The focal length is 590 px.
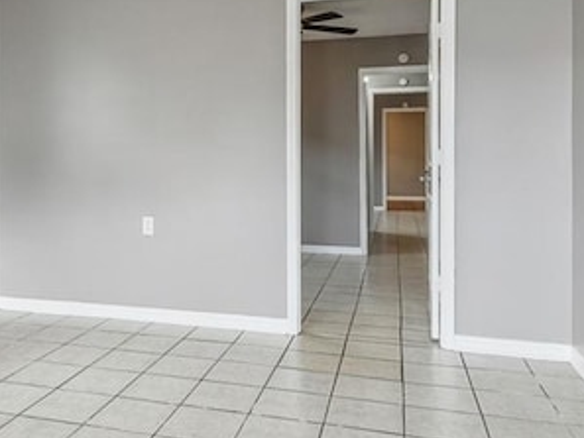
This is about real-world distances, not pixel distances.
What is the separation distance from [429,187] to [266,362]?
1.52 meters

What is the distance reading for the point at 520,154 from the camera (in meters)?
3.57

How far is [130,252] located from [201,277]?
54cm

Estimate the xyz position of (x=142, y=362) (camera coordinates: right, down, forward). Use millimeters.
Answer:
(-838, 789, 3259)

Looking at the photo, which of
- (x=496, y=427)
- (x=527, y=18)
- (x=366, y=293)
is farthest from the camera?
(x=366, y=293)

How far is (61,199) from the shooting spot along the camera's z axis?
4060 mm

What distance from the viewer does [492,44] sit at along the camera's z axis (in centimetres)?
355

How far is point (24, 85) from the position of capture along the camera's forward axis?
158 inches

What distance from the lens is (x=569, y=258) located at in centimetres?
357

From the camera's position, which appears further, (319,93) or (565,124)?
(319,93)

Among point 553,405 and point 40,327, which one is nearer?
point 553,405

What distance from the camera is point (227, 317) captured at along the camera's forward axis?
3951 mm

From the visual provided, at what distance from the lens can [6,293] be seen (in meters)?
4.17

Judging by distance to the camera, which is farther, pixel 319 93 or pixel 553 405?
pixel 319 93

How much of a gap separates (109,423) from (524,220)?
2.48 m

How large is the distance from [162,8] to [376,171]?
743 cm

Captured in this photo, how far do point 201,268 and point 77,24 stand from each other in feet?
6.33

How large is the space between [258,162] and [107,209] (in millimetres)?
1136

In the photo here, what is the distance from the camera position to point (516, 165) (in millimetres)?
3584

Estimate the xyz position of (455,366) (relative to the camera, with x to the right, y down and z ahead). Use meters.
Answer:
(0.83, 0.77, 3.47)

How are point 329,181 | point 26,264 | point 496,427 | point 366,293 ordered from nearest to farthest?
1. point 496,427
2. point 26,264
3. point 366,293
4. point 329,181

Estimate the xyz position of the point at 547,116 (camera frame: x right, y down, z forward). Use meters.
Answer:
(1.37, -0.58, 3.53)

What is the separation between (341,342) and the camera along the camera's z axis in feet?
12.5
